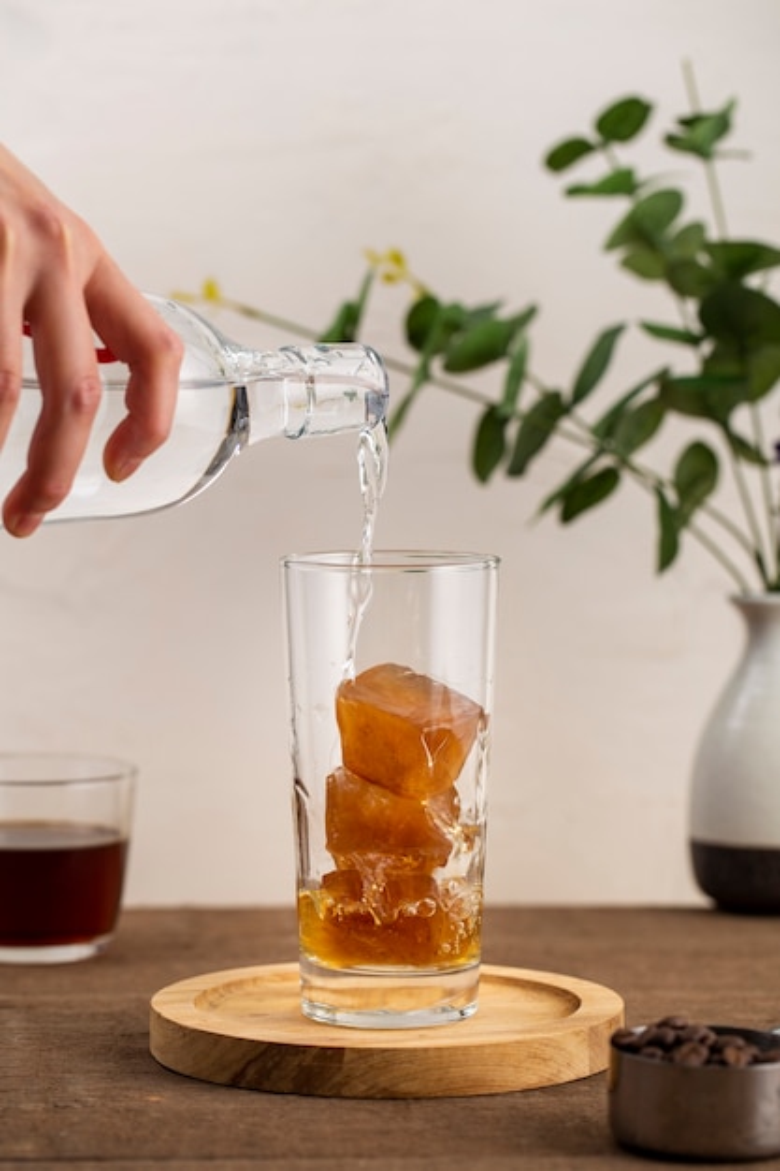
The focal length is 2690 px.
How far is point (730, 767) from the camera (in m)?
1.161
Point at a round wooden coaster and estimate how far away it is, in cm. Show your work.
Position in the image: (382, 1061)
Opposite edges: (150, 1035), (606, 1039)
Span in the image = √((606 − 150)² + (1039 − 1035)²) = 456 px
Actual span ≈ 13.8 cm
Depth = focal length × actual span ÷ span in the image = 2690 × 13.8 ÷ 456 = 81.4 cm
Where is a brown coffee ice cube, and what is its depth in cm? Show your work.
Position in the image: (404, 730)
Opposite edges: (337, 698), (466, 756)
Span in the image = √((466 − 337)² + (756 − 698)²) = 141 px
Actual span ≈ 4.3 cm
Depth = focal length × actual span ÷ span in the image = 2690 × 4.3 ÷ 141 = 82.0 cm
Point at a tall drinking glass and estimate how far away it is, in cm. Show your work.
Position in the image: (391, 780)
Opposite edges: (391, 552), (391, 1027)
Span in the image = 1027 − 552 = 475 px
Actual span ≈ 14.6 cm
Depth = focal length × actual span ÷ span in the image = 2690 × 14.6 ÷ 475 = 82.7 cm
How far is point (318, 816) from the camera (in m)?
0.835
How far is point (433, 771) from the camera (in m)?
0.822
